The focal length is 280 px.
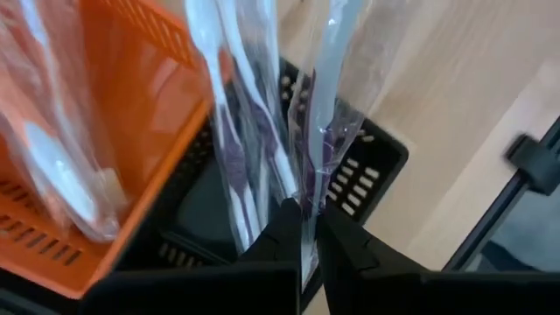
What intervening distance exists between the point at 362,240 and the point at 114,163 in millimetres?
169

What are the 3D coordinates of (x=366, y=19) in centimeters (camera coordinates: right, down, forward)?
(6.0, -10.1, 20.3)

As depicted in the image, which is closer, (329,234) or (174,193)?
(329,234)

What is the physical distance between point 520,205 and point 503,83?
4.29 inches

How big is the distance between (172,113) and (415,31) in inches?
7.34

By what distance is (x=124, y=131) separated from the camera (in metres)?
0.195

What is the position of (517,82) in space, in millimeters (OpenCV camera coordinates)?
(190, -63, 226)

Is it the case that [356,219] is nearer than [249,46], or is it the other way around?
[249,46]

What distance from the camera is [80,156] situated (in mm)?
151

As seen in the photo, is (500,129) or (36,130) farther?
(500,129)

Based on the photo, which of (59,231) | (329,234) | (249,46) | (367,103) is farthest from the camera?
(367,103)

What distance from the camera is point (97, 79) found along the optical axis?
0.188m

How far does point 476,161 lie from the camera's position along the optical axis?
0.235 m

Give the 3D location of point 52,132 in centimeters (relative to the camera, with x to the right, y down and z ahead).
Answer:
(-11.5, -1.4, 14.0)

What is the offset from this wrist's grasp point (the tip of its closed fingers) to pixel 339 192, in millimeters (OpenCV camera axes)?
(30, 3, 87)

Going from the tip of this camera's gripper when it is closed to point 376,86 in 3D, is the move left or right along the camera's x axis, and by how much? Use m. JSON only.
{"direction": "right", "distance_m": 0.061}

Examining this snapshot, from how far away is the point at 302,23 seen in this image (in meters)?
0.198

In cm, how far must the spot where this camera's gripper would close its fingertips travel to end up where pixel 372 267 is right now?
5.1

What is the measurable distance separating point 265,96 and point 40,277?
0.159 meters

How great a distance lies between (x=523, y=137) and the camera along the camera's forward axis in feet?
0.766

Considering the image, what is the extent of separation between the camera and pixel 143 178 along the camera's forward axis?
201mm

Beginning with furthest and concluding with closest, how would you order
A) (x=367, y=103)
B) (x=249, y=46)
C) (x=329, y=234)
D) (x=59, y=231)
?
1. (x=367, y=103)
2. (x=59, y=231)
3. (x=249, y=46)
4. (x=329, y=234)

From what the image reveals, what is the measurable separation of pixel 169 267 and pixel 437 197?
0.216m

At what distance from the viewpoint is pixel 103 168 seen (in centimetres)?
16.9

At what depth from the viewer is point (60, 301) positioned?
0.167m

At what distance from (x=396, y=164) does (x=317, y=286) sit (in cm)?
9.3

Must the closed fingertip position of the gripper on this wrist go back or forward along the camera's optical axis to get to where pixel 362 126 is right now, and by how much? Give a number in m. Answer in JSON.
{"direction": "forward", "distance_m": 0.056}
